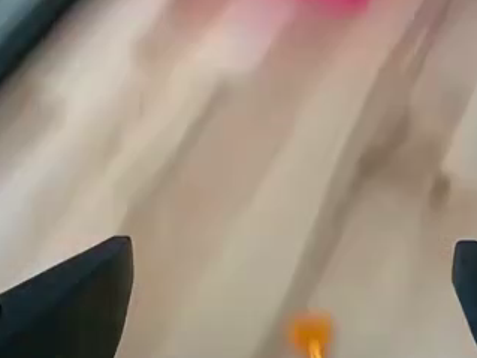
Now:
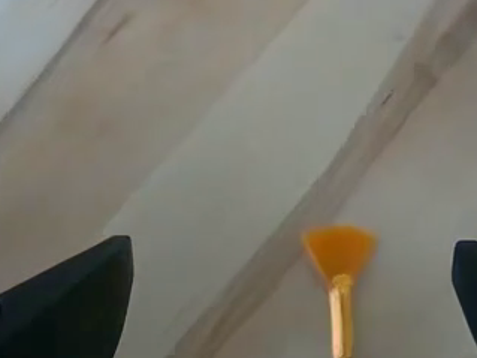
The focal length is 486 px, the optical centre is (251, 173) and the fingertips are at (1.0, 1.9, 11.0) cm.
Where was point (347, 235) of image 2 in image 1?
[315, 319]
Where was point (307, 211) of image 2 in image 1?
[285, 312]
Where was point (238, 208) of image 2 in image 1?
[240, 321]
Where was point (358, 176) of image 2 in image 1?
[313, 281]
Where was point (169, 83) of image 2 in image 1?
[185, 249]
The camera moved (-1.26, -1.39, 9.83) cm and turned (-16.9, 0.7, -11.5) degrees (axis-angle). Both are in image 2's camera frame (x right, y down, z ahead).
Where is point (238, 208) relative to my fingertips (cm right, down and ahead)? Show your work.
In image 1: (240, 321)
Lens distortion: small
With the camera's turn undone = (240, 321) rotated by (16.9, -0.7, 11.5) degrees = (221, 169)
Parallax in y = 169 - 208 = -39 px
Pixels from centre = 169 - 173 = -4 px
Depth = (focal length × move down - pixels from centre × move ahead) / parallax = (486 × (-1.39) - (-4) × 9.83) / (-39) = (-675.54 - (-39.32)) / (-39) = -636.22 / (-39) = 16.3 cm
Right of the camera = (x - centre x) × depth / focal length = (238 - 251) × 16.3 / 486 = -0.4 cm
Down from the camera = (y - centre y) × depth / focal length = (208 - 173) × 16.3 / 486 = 1.2 cm
Offset = (right, down, depth) - fingertips = (-0.4, 1.2, 16.3) - (1.0, 1.9, 11.0) = (-1.4, -0.7, 5.3) cm
Is that point where the fingertips would close? no
